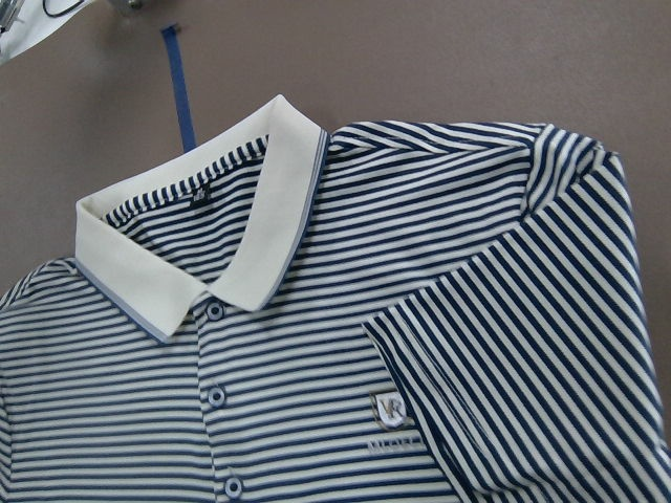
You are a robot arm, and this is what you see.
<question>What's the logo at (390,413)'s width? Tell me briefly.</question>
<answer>For the logo at (390,413), the width is 1.6 centimeters.</answer>
